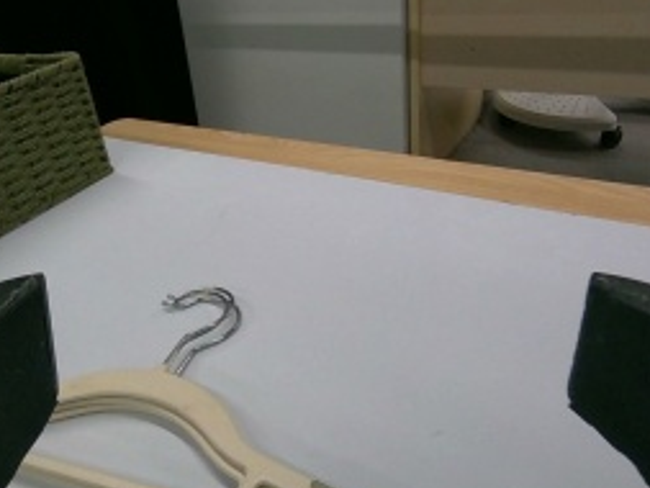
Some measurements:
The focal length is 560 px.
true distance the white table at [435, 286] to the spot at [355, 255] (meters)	0.06
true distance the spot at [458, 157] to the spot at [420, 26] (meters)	0.50
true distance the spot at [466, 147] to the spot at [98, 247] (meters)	1.63
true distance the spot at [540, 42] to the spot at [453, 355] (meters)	1.24
